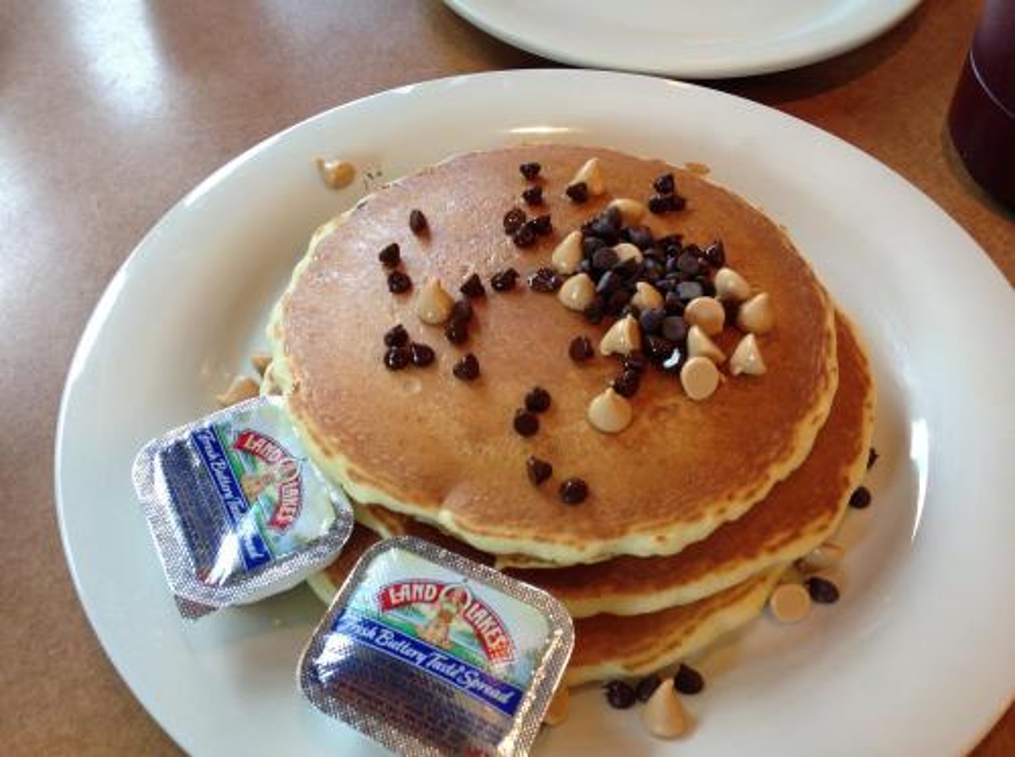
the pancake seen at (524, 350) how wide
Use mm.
119 millimetres

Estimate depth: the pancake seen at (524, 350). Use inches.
12.5 inches

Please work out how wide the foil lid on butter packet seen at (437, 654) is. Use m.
0.049 metres

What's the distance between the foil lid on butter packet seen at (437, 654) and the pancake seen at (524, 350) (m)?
0.070 metres

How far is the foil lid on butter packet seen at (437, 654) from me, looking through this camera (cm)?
28.4 centimetres

